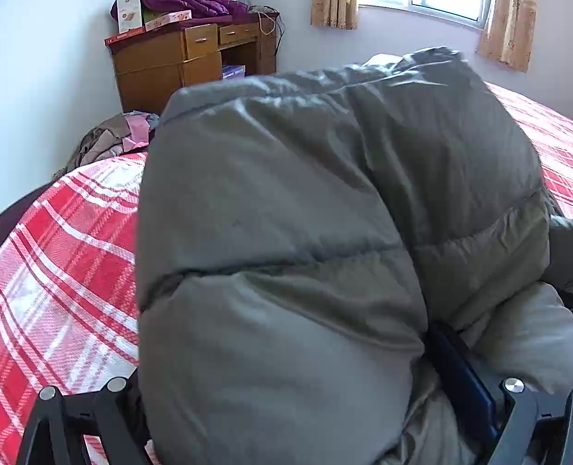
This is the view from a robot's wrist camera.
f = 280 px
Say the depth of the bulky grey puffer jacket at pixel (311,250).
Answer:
~80 millimetres
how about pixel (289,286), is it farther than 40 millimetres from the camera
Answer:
yes
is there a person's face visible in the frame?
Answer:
No, there's no face in view.
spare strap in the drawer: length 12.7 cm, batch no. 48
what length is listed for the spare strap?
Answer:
The spare strap is listed as 12.7 cm long.
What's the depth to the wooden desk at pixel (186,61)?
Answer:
~1096 millimetres
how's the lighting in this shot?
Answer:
Bright, mostly soft daylight
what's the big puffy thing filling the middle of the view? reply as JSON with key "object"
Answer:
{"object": "puffer jacket"}
